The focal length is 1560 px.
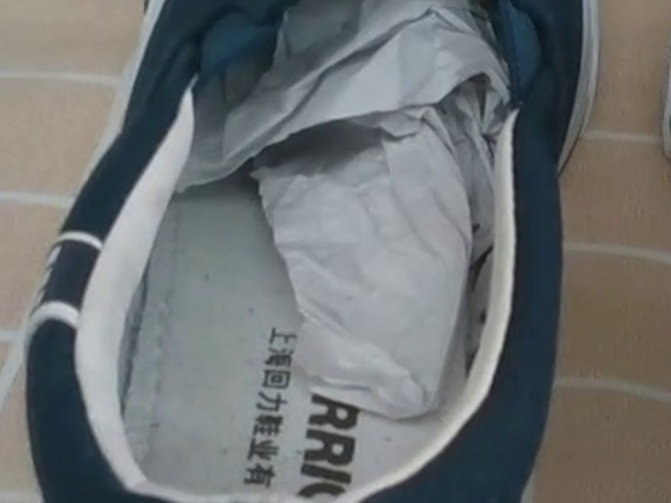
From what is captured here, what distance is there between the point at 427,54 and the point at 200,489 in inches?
3.21

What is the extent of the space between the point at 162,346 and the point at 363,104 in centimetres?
5.2

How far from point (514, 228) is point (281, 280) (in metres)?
0.057

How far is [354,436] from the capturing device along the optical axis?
0.811ft

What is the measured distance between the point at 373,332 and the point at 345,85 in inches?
1.66

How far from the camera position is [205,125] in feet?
0.836

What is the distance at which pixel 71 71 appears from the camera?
0.363m

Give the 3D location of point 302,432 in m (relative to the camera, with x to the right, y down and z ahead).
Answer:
(-0.005, 0.029, 0.248)

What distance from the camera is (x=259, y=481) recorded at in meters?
0.240

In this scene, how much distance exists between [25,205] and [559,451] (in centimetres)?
12.4

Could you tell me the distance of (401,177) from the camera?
26.8 centimetres

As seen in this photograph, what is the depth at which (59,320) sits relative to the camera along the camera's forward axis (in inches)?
8.06

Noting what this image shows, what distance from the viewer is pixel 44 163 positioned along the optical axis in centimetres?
33.9

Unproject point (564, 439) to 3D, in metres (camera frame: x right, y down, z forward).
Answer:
(0.041, 0.034, 0.278)

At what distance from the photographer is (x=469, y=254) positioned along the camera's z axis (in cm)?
25.8

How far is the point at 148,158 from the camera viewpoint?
0.783 feet

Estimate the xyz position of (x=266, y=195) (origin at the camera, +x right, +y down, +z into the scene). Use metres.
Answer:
(-0.012, -0.010, 0.274)
